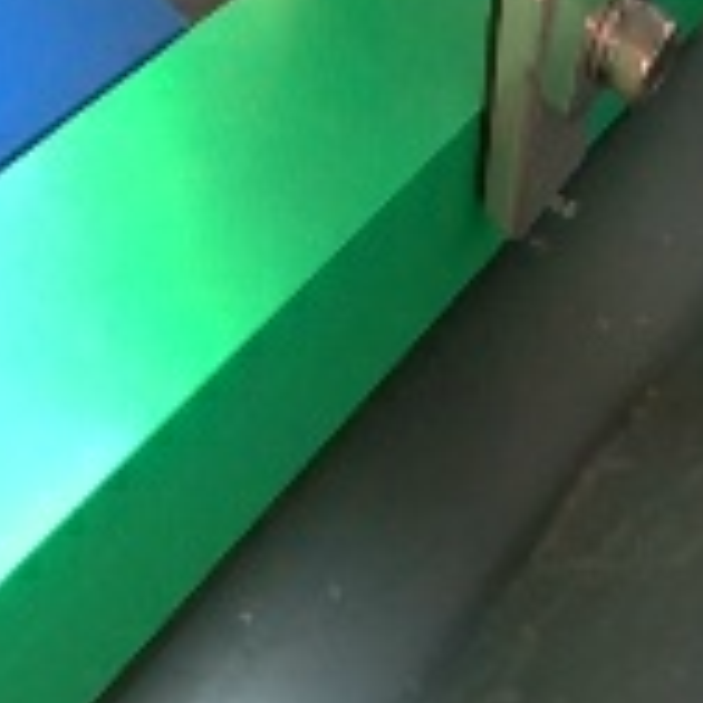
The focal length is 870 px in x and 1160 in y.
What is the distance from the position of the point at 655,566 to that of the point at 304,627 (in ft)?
0.173

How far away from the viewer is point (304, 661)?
0.442 ft

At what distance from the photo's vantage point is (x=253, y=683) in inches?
5.23

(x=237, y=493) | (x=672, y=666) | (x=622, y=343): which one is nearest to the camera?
(x=672, y=666)

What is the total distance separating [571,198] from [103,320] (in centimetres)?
10.0

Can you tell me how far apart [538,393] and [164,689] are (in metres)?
0.072

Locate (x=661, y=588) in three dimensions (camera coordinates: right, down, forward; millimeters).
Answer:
(40, 23, 114)

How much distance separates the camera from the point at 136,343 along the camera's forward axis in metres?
0.110

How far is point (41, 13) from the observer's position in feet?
0.442

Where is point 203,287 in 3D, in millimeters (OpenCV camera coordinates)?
(-19, -6, 114)

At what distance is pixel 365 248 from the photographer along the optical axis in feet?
0.402

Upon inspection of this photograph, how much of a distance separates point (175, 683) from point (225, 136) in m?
0.061

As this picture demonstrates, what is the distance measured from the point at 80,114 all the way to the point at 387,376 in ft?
0.202

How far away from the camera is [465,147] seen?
13.0 cm

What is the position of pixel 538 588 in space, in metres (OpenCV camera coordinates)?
(0.027, 0.025, 0.126)

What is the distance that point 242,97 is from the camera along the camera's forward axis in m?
0.128

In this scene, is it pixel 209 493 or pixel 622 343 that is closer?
pixel 209 493

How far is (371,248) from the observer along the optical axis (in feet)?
0.405

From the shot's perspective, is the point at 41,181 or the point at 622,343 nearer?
the point at 41,181

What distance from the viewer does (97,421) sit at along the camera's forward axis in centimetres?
10.6

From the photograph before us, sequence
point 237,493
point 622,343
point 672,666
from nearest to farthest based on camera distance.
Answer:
point 672,666 → point 237,493 → point 622,343

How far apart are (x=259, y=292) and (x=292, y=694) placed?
0.157 feet
